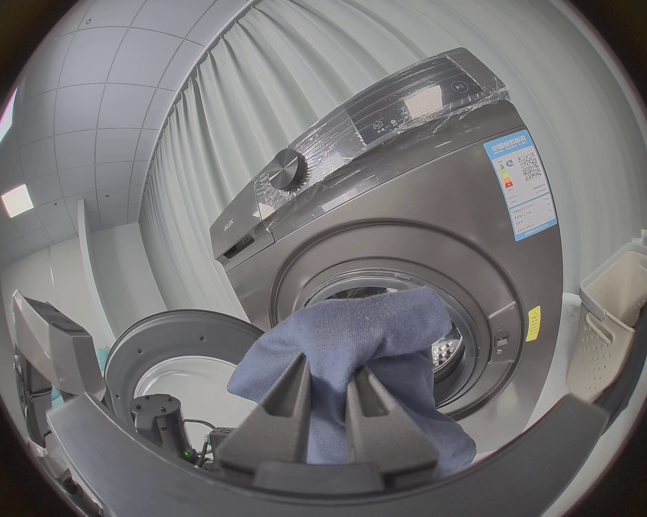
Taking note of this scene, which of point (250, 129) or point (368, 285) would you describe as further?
point (250, 129)

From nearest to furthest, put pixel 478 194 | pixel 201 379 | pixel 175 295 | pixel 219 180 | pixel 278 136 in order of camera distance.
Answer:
1. pixel 478 194
2. pixel 201 379
3. pixel 278 136
4. pixel 219 180
5. pixel 175 295

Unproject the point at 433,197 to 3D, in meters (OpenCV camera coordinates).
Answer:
(0.119, -0.065, 0.165)

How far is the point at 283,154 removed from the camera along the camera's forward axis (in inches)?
8.73

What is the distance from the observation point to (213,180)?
105.7 cm

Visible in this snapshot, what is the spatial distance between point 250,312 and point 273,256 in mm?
194

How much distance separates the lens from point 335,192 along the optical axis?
0.702ft

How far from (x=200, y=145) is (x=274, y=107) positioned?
0.77 meters

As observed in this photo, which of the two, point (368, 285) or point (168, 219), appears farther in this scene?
point (168, 219)

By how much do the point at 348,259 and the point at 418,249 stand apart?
0.09 meters

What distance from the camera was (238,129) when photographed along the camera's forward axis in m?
0.88

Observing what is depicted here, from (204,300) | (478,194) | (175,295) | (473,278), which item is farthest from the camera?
(175,295)

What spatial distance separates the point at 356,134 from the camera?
7.00 inches

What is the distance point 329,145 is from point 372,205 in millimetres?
94

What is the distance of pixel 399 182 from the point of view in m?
0.18

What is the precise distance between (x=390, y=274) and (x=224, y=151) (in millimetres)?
1282

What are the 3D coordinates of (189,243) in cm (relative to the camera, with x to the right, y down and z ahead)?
(-131.6, -13.8, 144.9)

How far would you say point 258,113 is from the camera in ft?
2.65

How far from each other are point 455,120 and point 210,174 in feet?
4.64

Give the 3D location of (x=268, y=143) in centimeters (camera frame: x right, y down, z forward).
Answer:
(-30.1, -61.8, 82.3)

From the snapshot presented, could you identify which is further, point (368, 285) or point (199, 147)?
point (199, 147)

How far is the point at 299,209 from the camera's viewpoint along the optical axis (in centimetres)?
24.5

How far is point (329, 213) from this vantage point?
227 millimetres
